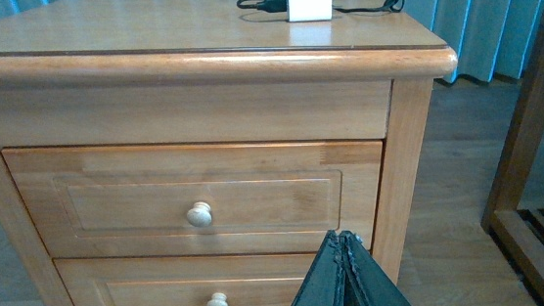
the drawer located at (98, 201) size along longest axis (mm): 370
